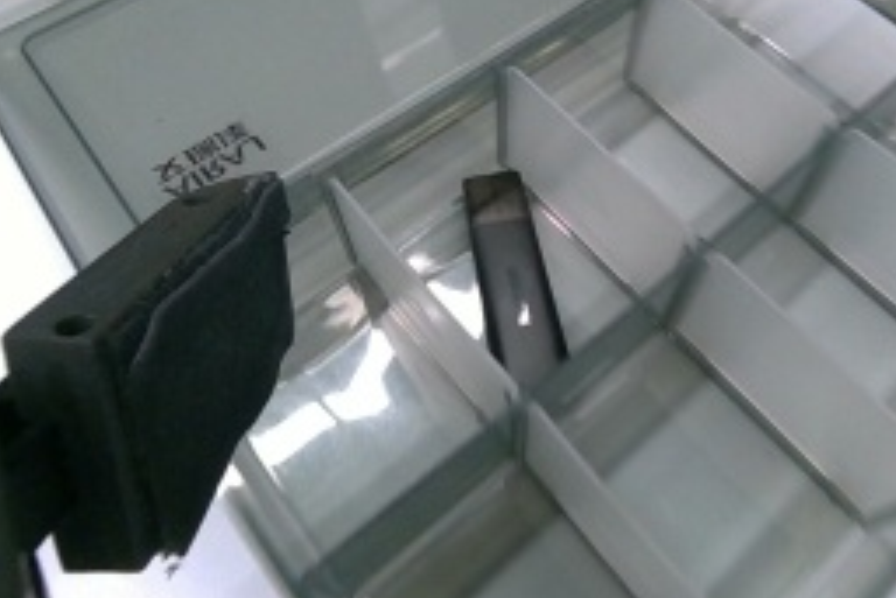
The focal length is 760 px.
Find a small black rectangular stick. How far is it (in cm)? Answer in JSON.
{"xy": [523, 330], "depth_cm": 17.9}
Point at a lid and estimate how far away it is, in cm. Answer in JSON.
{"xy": [239, 29], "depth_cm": 22.9}
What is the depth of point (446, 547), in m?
0.161
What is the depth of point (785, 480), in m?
0.172
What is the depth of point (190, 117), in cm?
21.0
